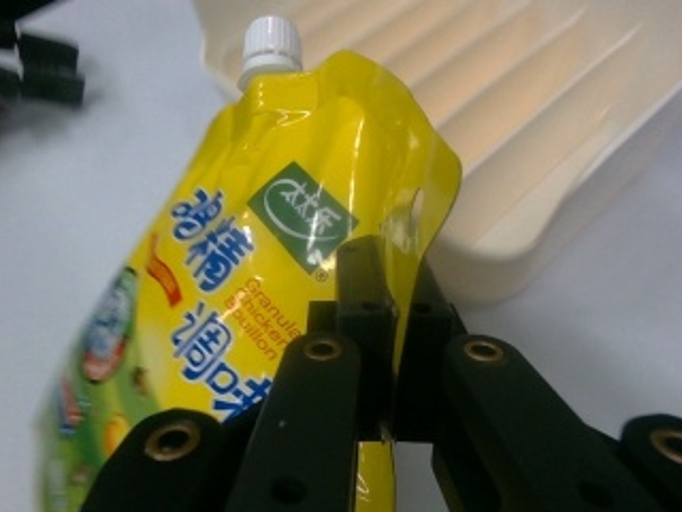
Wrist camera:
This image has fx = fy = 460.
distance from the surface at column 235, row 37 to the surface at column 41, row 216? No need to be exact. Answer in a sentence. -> As the crow flies, the surface at column 235, row 37 to the surface at column 41, row 216 is 7 inches.
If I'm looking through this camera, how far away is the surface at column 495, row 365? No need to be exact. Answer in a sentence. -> The surface at column 495, row 365 appears at a camera distance of 3 inches.
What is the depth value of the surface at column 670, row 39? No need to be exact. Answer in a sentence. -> By my estimate, the surface at column 670, row 39 is 8 inches from the camera.
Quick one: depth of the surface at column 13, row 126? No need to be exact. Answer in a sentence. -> In camera coordinates, the surface at column 13, row 126 has a depth of 14 inches.
